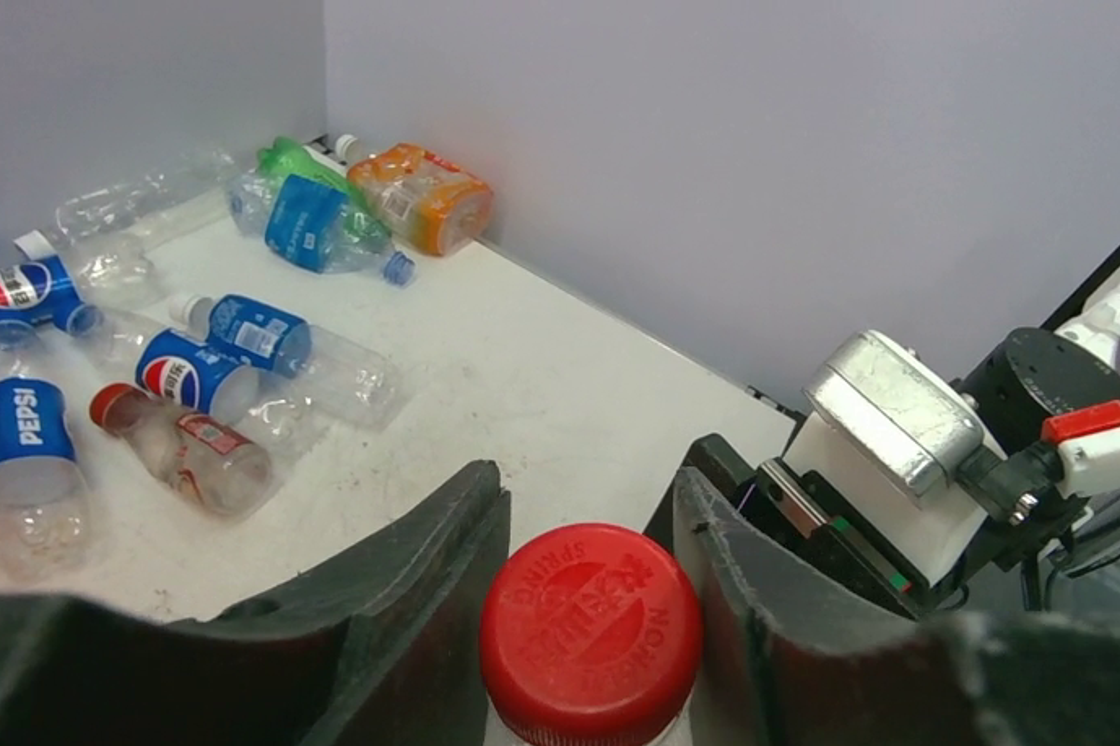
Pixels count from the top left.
Question: How far is the orange bottle from me, looking through this camera?
(A) 204 centimeters
(B) 78 centimeters
(C) 126 centimeters
(D) 48 centimeters
Answer: (B)

Question: How long is the orange bottle in reality?
(A) 11 centimeters
(B) 37 centimeters
(C) 69 centimeters
(D) 20 centimeters
Answer: (D)

Question: From the camera, how far is the blue label at x=15, y=405?
(A) 164 centimeters
(B) 51 centimeters
(C) 296 centimeters
(D) 91 centimeters
Answer: (B)

Question: Find the depth of the cap at x=111, y=405.
(A) 55 centimeters
(B) 26 centimeters
(C) 246 centimeters
(D) 116 centimeters
Answer: (A)

